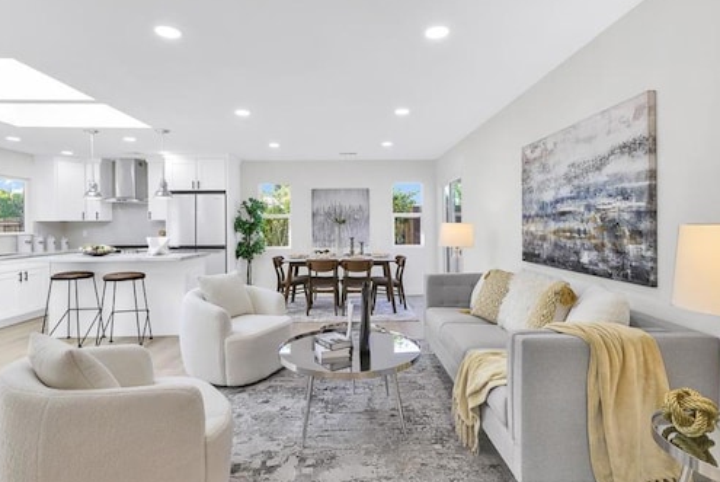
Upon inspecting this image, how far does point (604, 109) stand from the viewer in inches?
101

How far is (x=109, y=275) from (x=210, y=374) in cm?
205

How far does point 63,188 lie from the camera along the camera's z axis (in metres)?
6.82

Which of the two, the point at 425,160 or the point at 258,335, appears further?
the point at 425,160

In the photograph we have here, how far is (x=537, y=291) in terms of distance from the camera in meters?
2.93

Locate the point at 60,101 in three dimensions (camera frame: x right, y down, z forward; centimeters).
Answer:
(-296, -139, 407)

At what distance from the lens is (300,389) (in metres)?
3.31

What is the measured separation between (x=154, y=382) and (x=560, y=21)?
311 centimetres

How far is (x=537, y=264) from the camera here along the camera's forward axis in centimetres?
350

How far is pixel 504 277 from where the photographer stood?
358cm

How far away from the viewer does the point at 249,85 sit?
353cm

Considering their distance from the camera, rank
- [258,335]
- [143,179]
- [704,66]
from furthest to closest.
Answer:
1. [143,179]
2. [258,335]
3. [704,66]

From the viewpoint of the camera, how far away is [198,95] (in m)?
3.81

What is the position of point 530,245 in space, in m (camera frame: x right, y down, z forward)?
(1.50, 0.04, 3.62)

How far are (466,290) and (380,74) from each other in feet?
7.25

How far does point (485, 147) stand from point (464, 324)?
2476 millimetres

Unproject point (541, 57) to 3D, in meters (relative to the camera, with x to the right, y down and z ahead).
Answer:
(1.32, -1.33, 2.95)

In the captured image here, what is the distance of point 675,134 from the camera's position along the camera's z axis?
205cm

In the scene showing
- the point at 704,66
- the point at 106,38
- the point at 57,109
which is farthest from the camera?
the point at 57,109

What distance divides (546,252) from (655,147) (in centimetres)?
129

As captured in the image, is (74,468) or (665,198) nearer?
(74,468)

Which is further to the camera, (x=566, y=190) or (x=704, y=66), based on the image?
(x=566, y=190)

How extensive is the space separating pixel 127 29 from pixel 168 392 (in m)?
2.20
